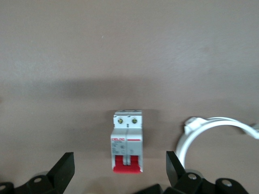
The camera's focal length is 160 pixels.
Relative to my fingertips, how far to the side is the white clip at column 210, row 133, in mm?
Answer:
Right: 130 mm
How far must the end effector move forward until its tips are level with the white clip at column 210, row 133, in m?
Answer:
0.067 m
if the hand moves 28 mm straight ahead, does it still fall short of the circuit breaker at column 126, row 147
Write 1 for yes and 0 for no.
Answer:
0
